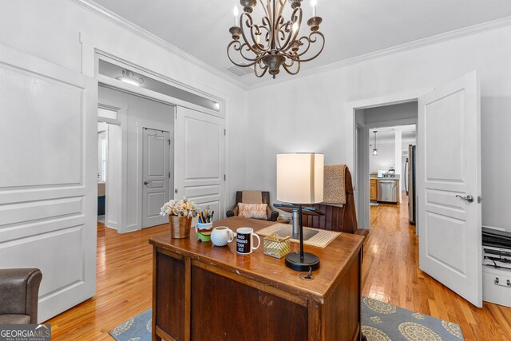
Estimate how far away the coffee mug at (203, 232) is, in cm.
145.3
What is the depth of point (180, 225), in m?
1.500
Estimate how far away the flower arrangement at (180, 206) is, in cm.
150.4
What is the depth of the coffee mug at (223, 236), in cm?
136.0
